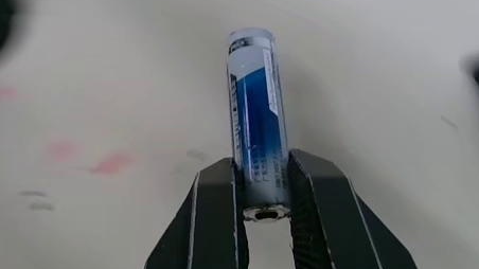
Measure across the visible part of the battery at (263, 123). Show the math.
True size ≈ 1.2 cm
Opposite edges: (232, 125), (283, 122)
Apparent size = √((283 − 232)² + (125 − 122)²) = 51 px
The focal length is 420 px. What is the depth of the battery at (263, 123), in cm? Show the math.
Distance = focal length × true size ÷ apparent size = 420 × 1.2 ÷ 51 = 9.9 cm
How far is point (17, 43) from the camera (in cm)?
17.9
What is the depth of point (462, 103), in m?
0.18
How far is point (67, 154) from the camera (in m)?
0.16
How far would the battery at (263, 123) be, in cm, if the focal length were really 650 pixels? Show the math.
Distance = focal length × true size ÷ apparent size = 650 × 1.2 ÷ 51 = 15.3 cm
